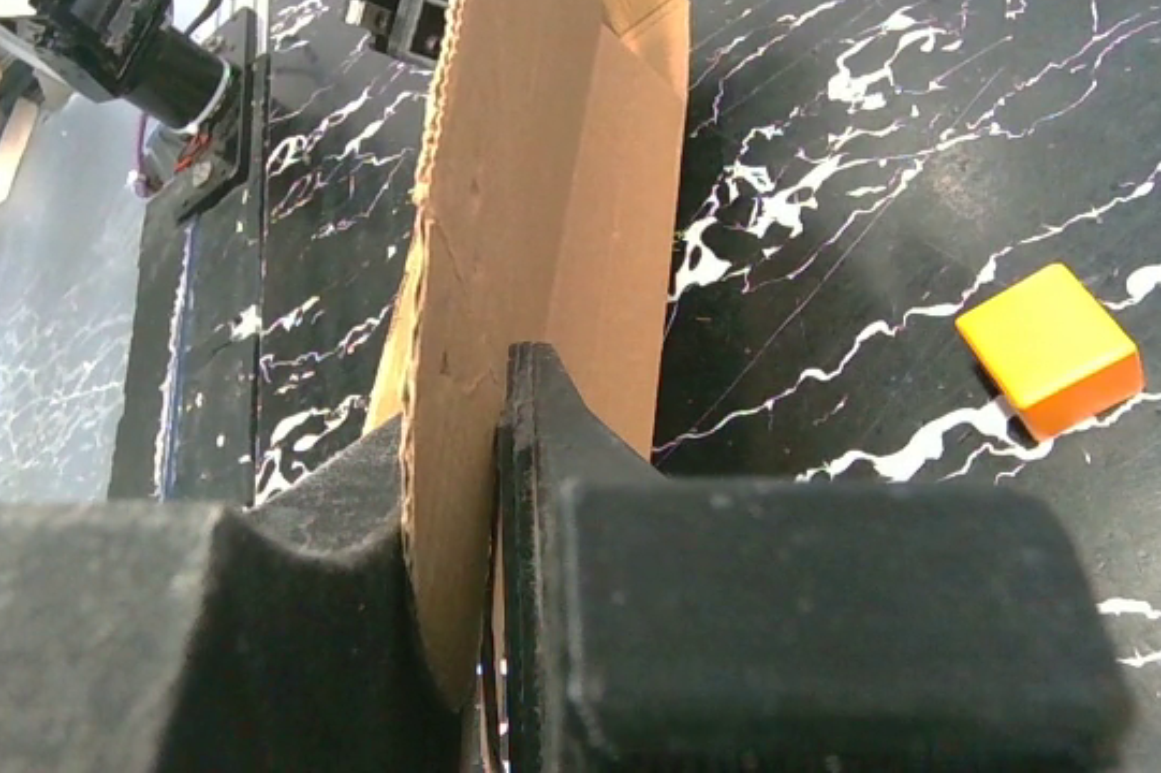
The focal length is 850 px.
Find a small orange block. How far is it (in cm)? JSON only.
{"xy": [1054, 353], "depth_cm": 19.8}
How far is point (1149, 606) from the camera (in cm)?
19.0
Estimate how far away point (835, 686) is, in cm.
3.8
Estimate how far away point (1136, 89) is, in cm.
24.2
